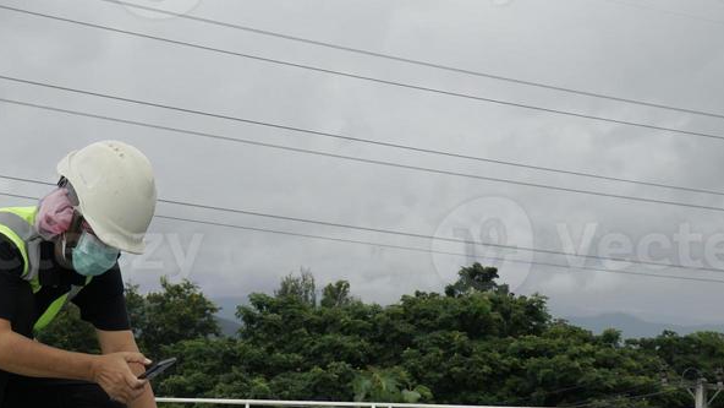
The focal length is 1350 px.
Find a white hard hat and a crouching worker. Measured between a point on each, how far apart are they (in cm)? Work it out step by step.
White hard hat: pixel (113, 191), depth ≈ 351.5 cm
Crouching worker: pixel (11, 306), depth ≈ 340.9 cm
Gap in the image plane ≈ 38.7 cm
Depth gap = 351.5 - 340.9 = 10.6 cm
Straight-line distance = √(gap in the image plane² + depth gap²) = √(38.7² + 10.6²) = 40.1 cm
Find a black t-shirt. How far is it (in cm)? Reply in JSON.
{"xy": [12, 292], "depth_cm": 339.8}
